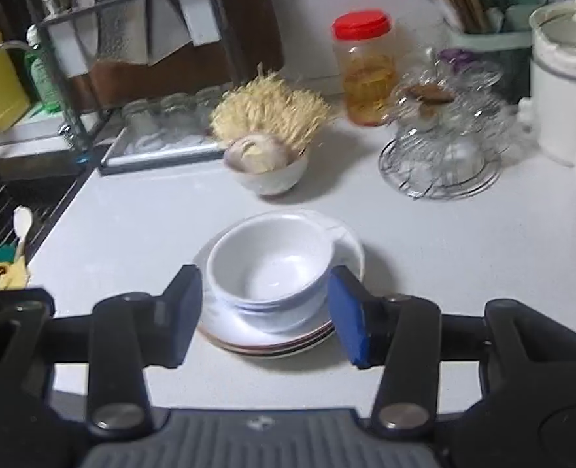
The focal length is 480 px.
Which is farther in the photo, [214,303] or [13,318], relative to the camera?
[214,303]

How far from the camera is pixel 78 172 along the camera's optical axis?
32.74 inches

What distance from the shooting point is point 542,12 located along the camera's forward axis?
548 millimetres

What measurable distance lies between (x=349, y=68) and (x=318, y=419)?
0.715 meters

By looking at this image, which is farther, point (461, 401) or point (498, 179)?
point (498, 179)

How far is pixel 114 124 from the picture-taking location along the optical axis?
0.893 m

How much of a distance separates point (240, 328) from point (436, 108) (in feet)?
1.085

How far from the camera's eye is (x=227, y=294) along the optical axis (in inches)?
16.72

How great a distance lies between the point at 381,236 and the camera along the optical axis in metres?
0.562

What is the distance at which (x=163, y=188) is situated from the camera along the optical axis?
0.733m

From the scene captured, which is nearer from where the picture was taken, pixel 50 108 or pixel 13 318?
pixel 13 318

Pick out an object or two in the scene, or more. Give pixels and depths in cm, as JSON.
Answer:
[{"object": "plates", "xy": [275, 338], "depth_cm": 43.7}, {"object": "bowls", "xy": [272, 260], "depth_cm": 50.3}]

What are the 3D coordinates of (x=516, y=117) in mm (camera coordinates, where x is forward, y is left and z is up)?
(681, -363, 171)

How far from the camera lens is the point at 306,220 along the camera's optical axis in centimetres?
48.5

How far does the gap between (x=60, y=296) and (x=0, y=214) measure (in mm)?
431

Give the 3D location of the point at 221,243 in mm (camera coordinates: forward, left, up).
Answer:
(473, 66, -10)

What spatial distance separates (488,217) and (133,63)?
55.3 cm

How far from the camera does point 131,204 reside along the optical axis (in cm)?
71.4
